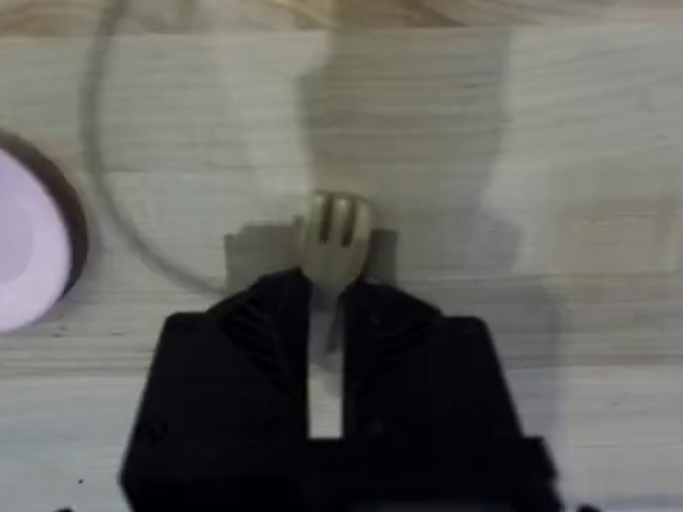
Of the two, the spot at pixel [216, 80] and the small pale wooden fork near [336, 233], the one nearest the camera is the spot at pixel [216, 80].
